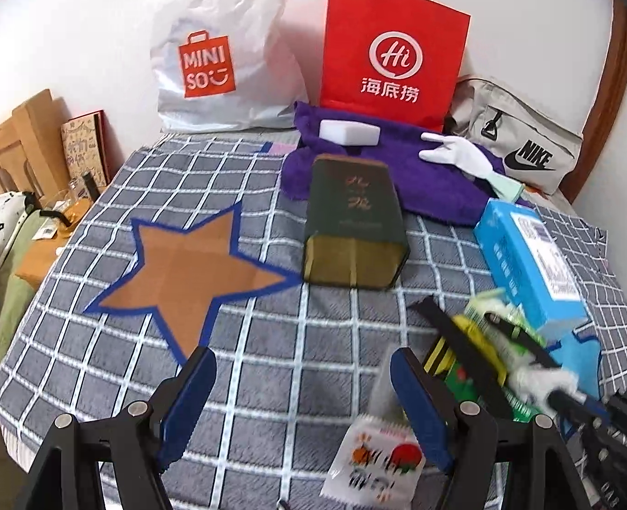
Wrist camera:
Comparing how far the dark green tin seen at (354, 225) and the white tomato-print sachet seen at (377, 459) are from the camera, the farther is the dark green tin.
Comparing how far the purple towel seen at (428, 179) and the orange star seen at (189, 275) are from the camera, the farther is the purple towel.
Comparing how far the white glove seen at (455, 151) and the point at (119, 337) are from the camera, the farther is the white glove seen at (455, 151).
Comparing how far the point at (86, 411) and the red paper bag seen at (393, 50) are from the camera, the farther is the red paper bag seen at (393, 50).
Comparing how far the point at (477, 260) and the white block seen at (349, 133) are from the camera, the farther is the white block seen at (349, 133).
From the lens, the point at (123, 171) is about 32.6 cm away.
